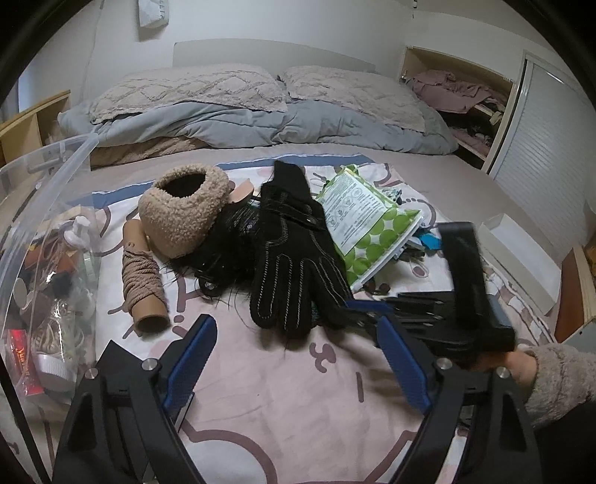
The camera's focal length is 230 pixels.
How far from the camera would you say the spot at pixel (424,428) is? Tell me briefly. Roughly 43 mm.
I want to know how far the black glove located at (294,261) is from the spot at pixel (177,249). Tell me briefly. Around 154 mm, point to point.
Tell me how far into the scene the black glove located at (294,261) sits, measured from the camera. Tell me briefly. Depth: 250 mm.
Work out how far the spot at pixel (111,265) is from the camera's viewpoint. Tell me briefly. Estimated at 286 mm.
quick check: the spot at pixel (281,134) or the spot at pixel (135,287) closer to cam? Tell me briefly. The spot at pixel (135,287).
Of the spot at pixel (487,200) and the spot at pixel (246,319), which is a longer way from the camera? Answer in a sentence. The farther one is the spot at pixel (487,200).
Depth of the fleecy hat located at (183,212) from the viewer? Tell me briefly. About 248 mm from the camera.
